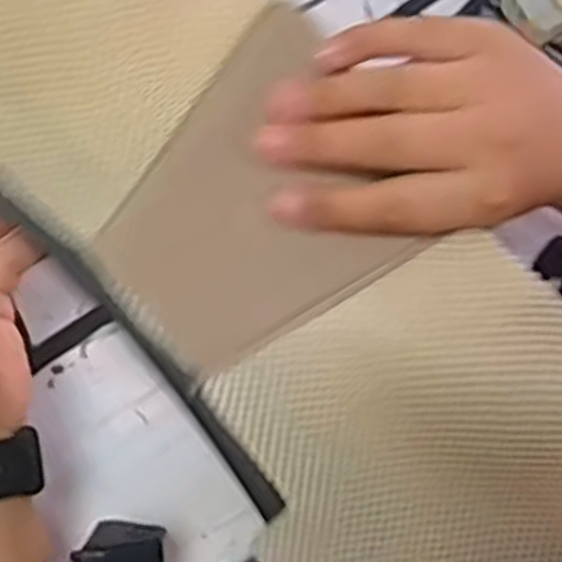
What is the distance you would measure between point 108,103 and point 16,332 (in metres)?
0.112

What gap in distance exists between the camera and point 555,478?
1.146ft

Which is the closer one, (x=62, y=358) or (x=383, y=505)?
(x=383, y=505)

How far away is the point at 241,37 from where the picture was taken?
13.03 inches

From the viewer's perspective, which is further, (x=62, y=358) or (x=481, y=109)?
(x=62, y=358)

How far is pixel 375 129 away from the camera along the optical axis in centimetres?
32.1

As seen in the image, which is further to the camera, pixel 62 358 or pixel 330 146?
pixel 62 358

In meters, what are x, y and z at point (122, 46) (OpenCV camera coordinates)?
(-0.057, -0.085, 0.322)

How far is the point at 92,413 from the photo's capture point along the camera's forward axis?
0.436 metres

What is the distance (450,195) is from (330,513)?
0.125 m

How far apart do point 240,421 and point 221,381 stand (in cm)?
1.6

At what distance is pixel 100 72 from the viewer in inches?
12.70

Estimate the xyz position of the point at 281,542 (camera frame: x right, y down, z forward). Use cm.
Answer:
(0.0, 9.5, 33.7)

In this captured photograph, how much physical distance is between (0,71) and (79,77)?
0.027 m

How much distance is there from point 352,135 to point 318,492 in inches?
5.16

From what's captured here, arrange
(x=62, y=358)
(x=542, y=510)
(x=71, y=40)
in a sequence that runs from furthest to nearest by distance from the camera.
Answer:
(x=62, y=358) → (x=542, y=510) → (x=71, y=40)

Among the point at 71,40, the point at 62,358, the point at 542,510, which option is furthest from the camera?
the point at 62,358

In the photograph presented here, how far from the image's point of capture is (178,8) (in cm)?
32.3

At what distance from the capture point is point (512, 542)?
354mm

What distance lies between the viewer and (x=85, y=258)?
1.073ft

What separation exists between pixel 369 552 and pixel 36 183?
184mm

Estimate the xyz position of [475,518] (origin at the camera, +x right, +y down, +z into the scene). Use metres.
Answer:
(0.074, 0.090, 0.352)

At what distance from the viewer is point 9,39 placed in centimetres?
31.4
